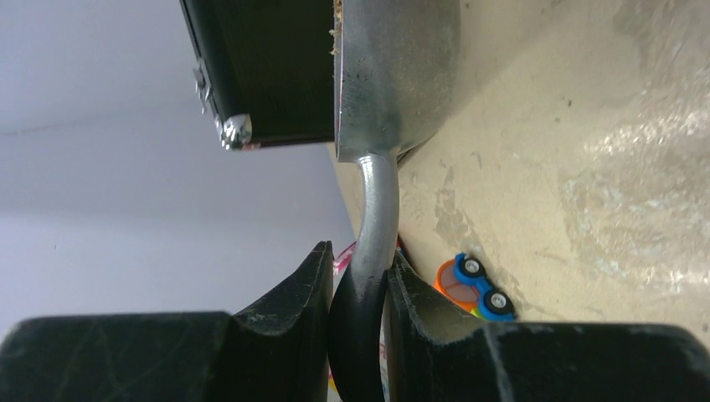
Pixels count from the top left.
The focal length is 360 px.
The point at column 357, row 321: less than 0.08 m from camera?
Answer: No.
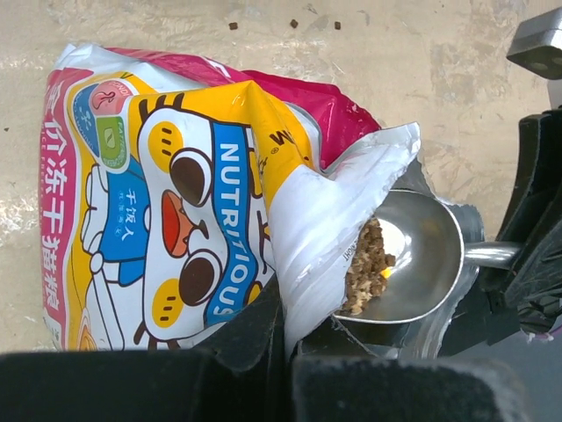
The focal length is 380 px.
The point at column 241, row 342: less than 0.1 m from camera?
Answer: Yes.
